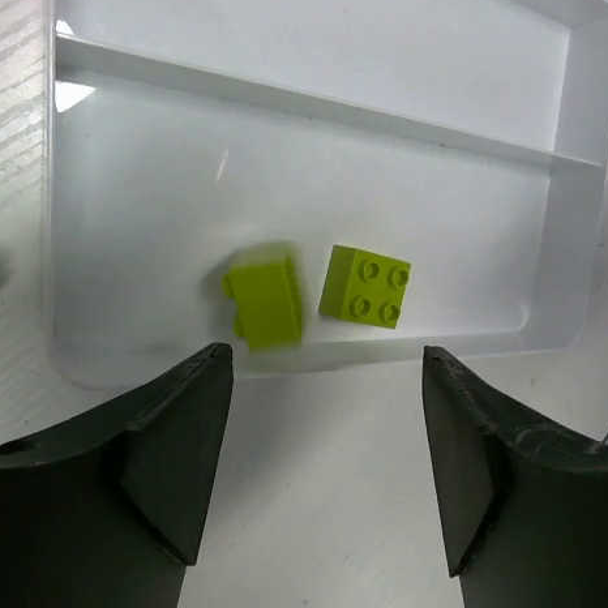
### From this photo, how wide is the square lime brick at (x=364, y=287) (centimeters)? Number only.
3.6

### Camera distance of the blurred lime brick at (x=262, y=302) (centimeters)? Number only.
19.7

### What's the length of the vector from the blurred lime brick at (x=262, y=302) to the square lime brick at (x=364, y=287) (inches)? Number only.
1.9

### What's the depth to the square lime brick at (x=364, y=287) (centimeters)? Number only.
22.4

